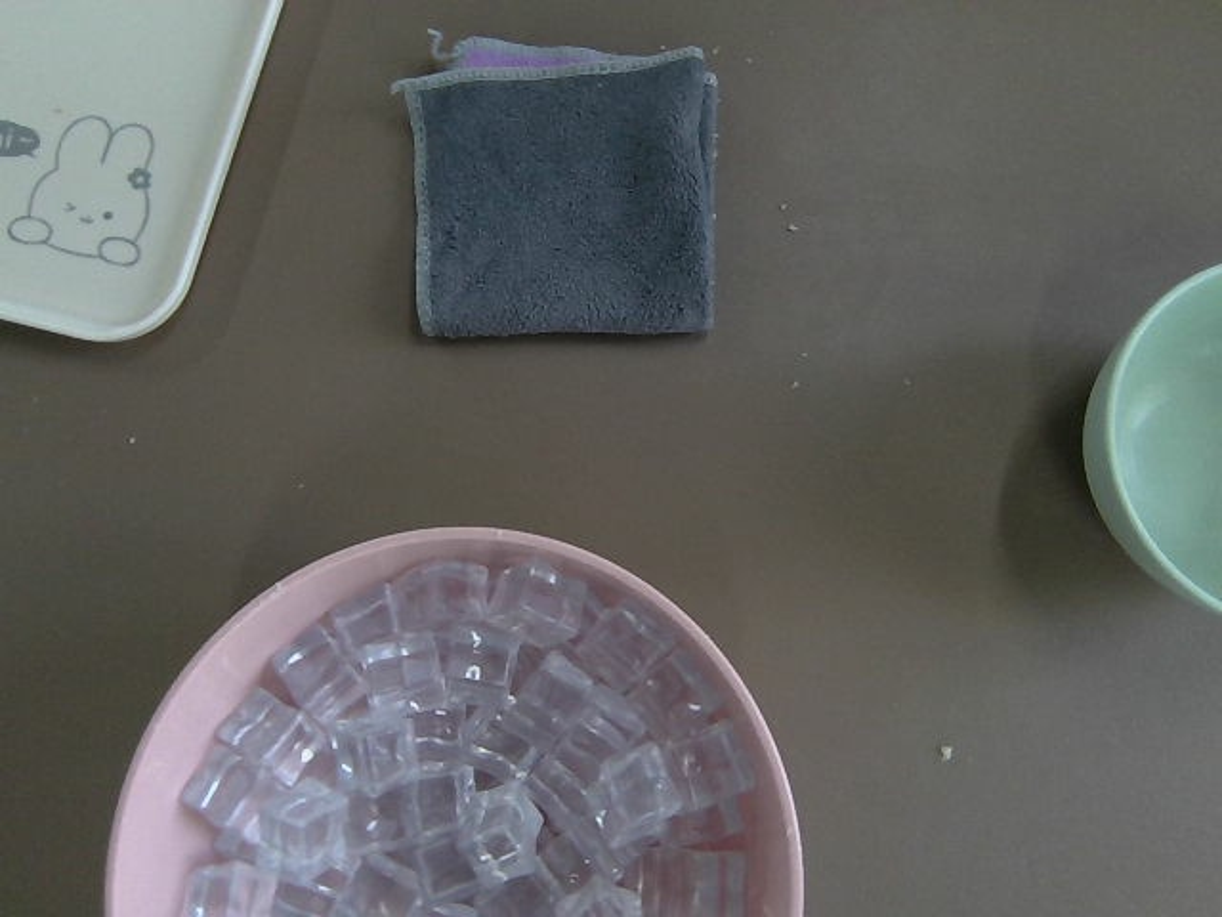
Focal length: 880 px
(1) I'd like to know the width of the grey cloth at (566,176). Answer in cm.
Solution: The grey cloth at (566,176): about 12.5 cm.
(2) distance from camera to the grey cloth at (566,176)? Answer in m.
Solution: Roughly 0.374 m.
